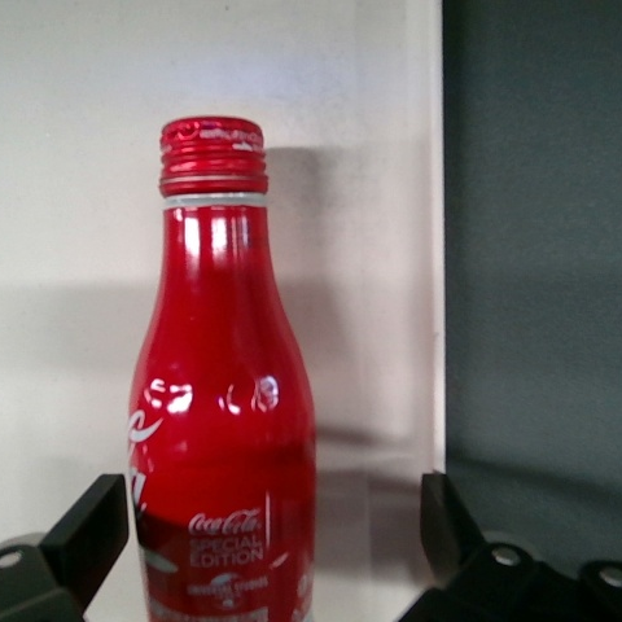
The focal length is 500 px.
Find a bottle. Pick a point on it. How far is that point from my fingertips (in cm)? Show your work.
Where the fingertips would meet: at (268, 483), depth: about 15.5 cm
Bottle: at (219, 429), depth: about 12.1 cm
Forward = object depth - fingertip depth = 12.1 - 15.5 = -3.4 cm
Right of the fingertips: about -1.0 cm
Down from the fingertips: about -2.5 cm
Straight-line distance = sqrt(forward^2 + right^2 + down^2) = sqrt((-3.4)^2 + (-1.0)^2 + (-2.5)^2) = 4.3 cm
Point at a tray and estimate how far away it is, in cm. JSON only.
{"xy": [11, 195], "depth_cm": 18.9}
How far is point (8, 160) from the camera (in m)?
0.187
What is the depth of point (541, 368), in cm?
15.6
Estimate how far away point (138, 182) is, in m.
0.177
